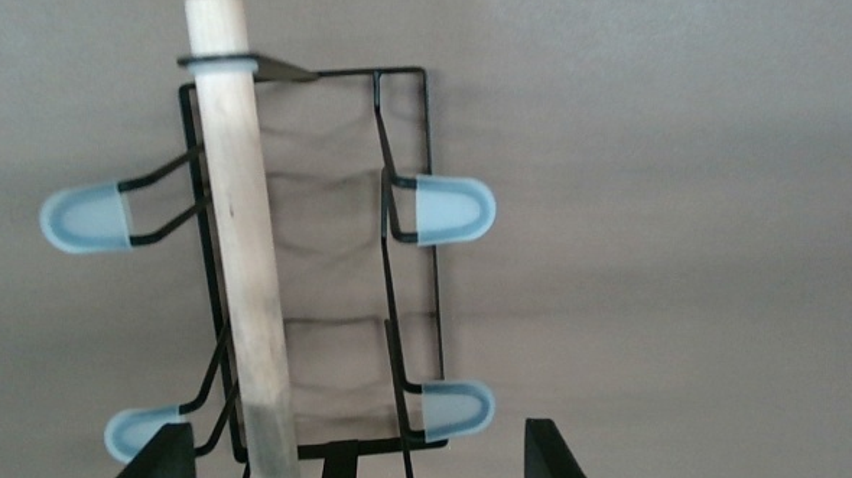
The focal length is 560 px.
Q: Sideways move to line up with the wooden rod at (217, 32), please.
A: Left by 32 mm.
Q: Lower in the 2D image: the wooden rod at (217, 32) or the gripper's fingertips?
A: The gripper's fingertips.
